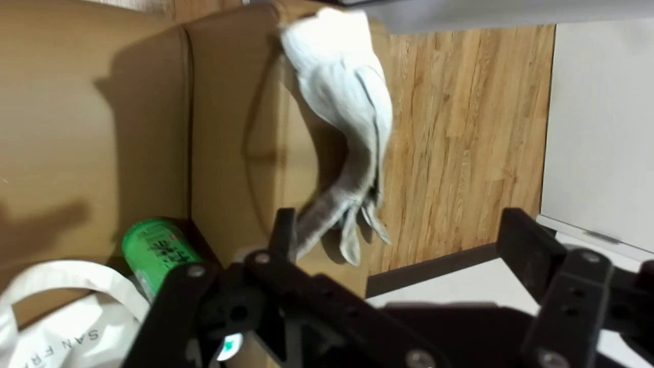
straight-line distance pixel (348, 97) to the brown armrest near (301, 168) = 3 in
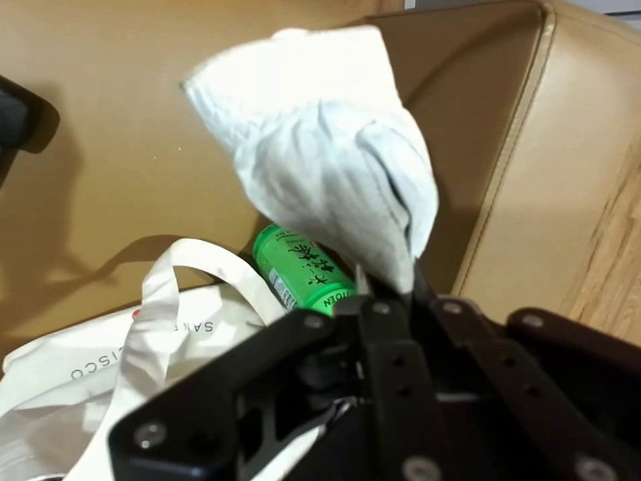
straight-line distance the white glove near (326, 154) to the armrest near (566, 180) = 10 in
